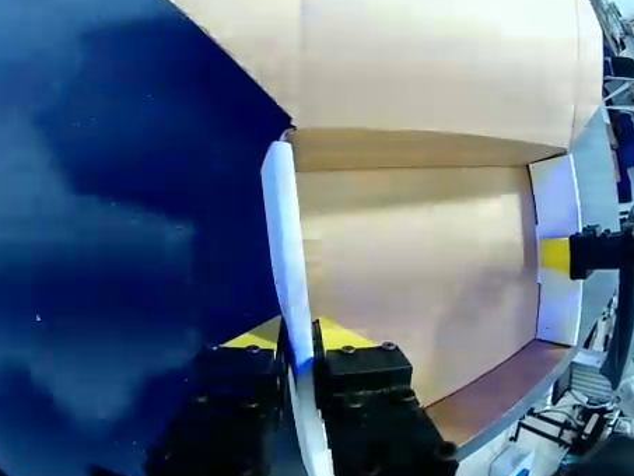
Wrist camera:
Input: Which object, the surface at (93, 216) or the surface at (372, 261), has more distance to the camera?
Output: the surface at (372, 261)
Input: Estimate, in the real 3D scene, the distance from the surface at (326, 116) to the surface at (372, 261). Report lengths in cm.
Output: 7.0 cm
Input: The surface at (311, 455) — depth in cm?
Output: 9.0 cm
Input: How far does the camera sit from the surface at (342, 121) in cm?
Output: 7.8 cm
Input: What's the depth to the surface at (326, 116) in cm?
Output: 7.6 cm
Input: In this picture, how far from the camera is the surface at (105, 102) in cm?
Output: 8.9 cm
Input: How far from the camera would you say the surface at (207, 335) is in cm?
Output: 10.5 cm
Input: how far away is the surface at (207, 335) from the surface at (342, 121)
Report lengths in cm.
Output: 9.0 cm
